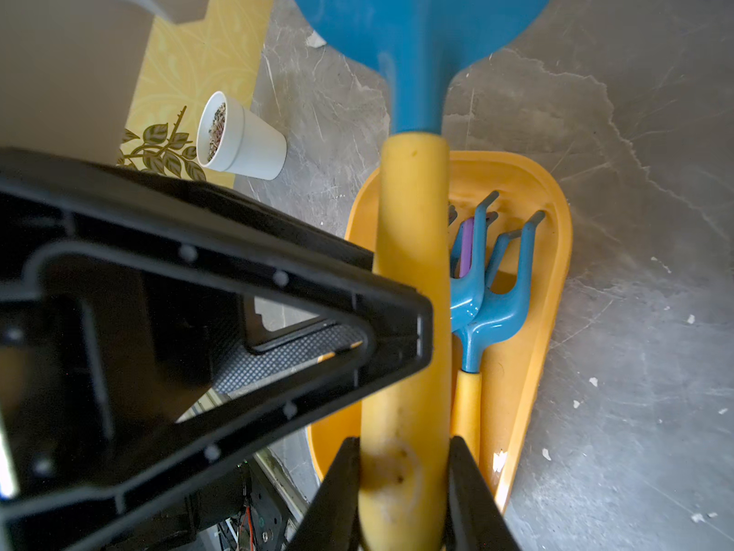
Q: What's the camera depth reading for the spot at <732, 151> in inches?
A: Approximately 5.8 inches.
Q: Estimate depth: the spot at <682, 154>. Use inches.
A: 6.4 inches, roughly.
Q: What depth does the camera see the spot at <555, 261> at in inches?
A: The depth is 5.8 inches.
